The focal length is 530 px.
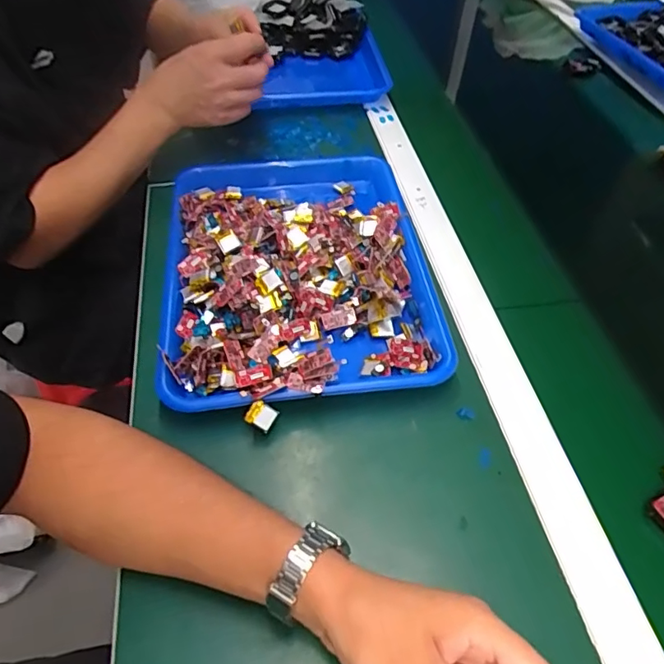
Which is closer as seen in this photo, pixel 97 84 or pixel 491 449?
pixel 491 449

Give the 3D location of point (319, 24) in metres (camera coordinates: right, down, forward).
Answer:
(-0.020, -0.481, 0.834)

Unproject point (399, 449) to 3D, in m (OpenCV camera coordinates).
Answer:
(0.054, 0.093, 0.423)

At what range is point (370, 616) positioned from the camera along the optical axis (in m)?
0.282

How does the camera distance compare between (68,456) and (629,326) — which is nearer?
(68,456)

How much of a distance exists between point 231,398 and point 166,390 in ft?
0.173

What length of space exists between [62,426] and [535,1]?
1.133 m

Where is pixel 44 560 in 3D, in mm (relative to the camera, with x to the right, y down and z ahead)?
(-546, 434, 1015)

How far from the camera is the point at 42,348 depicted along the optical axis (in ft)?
2.347

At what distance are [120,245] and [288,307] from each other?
1.086 ft

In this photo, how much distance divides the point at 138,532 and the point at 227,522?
0.184 feet

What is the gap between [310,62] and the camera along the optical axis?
2.769 feet

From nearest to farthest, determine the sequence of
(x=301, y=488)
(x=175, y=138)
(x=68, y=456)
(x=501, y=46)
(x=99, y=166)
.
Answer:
(x=68, y=456)
(x=301, y=488)
(x=99, y=166)
(x=175, y=138)
(x=501, y=46)

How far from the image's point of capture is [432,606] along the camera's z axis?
0.287 meters

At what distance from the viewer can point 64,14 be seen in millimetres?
640

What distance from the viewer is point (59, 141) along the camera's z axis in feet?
1.887

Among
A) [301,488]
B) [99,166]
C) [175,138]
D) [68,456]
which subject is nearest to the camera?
[68,456]

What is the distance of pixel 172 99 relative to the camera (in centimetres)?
56.2

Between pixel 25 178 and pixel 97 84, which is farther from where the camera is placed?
pixel 97 84

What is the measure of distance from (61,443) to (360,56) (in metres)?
0.754

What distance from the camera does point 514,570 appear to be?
36.4cm

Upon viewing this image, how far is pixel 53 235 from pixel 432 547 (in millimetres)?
553

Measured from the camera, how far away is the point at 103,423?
14.49 inches
